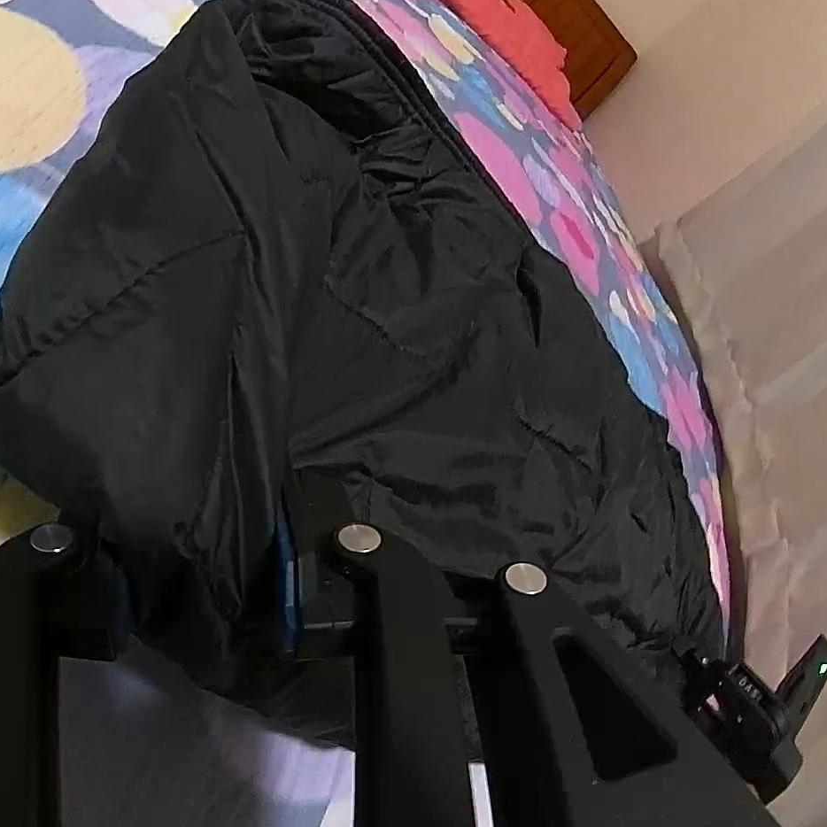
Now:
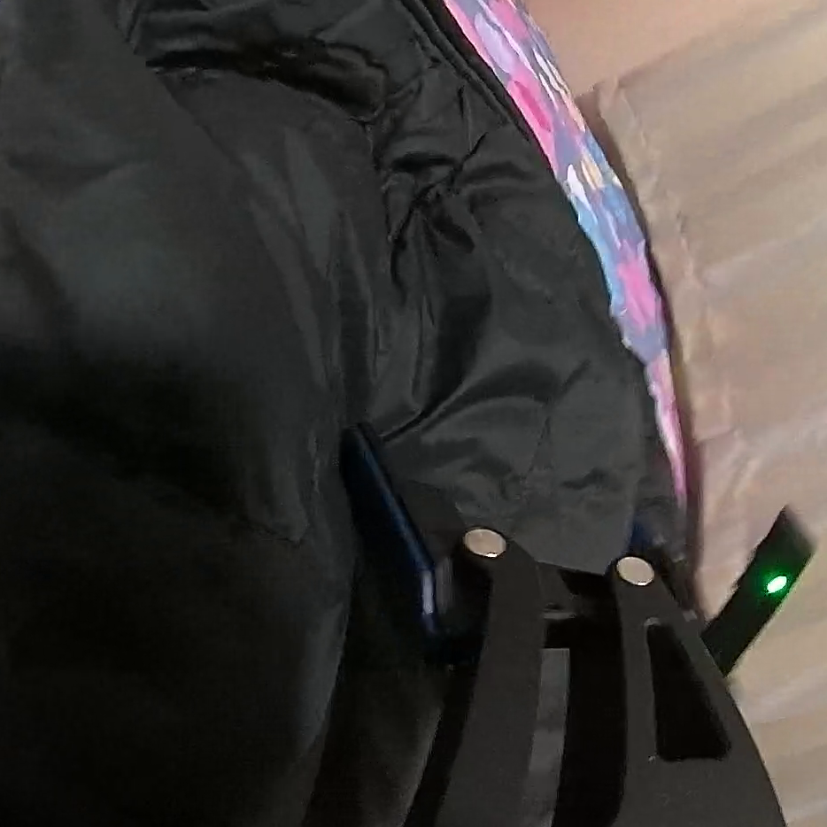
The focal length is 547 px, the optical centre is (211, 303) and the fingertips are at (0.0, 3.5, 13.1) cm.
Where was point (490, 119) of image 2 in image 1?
[452, 164]
